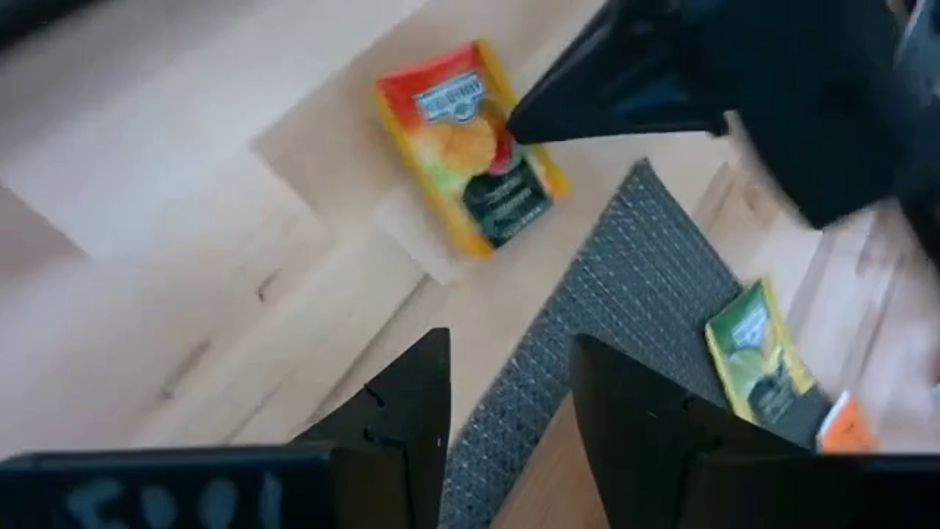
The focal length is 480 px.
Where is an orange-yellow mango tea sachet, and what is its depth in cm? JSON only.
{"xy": [491, 178], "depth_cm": 19.0}
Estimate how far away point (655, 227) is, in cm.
24.3
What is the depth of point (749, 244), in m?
0.280
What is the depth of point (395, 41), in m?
0.184
